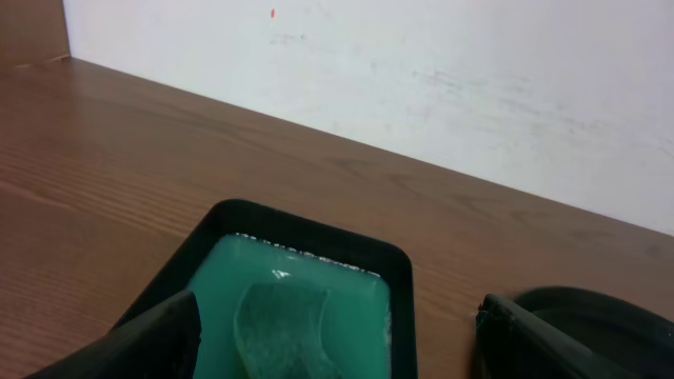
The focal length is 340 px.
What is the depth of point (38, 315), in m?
0.220
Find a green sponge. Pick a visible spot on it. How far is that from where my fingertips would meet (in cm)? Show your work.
Where the fingertips would meet: at (335, 310), depth ≈ 9.5 cm
Green sponge: at (279, 311), depth ≈ 25.9 cm
Ahead = object depth - fingertip depth = 25.9 - 9.5 = 16.4 cm
Right of the fingertips ≈ -4.4 cm
Down from the fingertips ≈ 5.9 cm
Straight-line distance = √(ahead² + right² + down²) = √(16.4² + (-4.4)² + 5.9²) = 18.0 cm
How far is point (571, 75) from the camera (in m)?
0.516
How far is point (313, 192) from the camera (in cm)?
42.3
